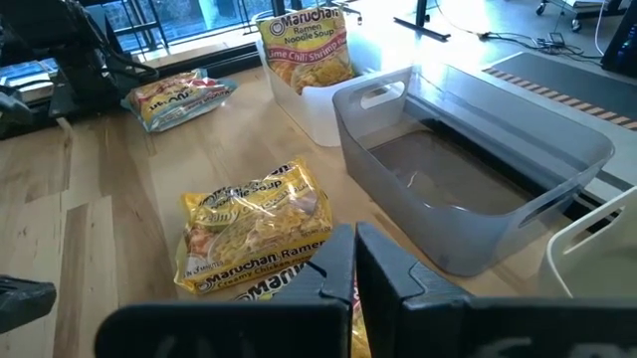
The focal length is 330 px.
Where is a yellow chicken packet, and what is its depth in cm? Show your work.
Position in the image: (260, 223)
Endpoints: (177, 249), (328, 201)
Apparent size = sqrt((328 - 177)^2 + (249 - 201)^2) = 158 px
Physical size: about 12.9 cm
Depth = focal length * physical size / apparent size = 330 * 12.9 / 158 = 26.9 cm
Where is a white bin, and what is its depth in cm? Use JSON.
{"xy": [589, 268], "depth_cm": 24.3}
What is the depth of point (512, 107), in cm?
30.1
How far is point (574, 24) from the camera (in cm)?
290.2
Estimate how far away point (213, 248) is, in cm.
25.0
